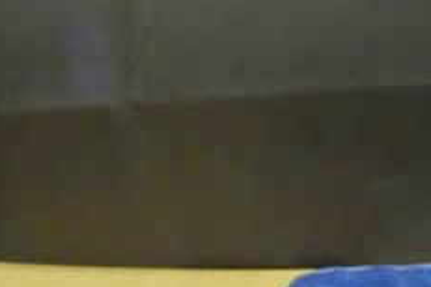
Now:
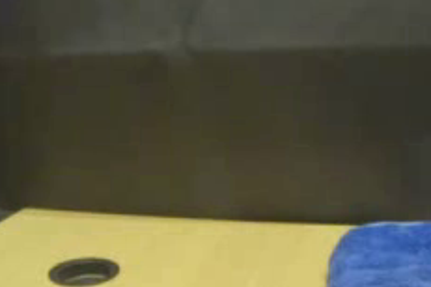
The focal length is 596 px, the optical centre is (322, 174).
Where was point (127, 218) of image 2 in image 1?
[83, 270]
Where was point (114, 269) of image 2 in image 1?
out of view
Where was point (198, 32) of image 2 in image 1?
[142, 82]
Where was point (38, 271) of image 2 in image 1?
out of view
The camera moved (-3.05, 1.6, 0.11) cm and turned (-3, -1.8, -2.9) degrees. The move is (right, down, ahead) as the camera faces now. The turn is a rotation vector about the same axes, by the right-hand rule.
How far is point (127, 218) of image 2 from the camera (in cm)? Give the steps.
In image 1: (83, 270)
Lens distortion: too large to triangulate
Depth ≈ 59.0 cm
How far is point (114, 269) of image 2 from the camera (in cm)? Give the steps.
In image 1: out of view, so can't triangulate
Depth ≈ 46.5 cm
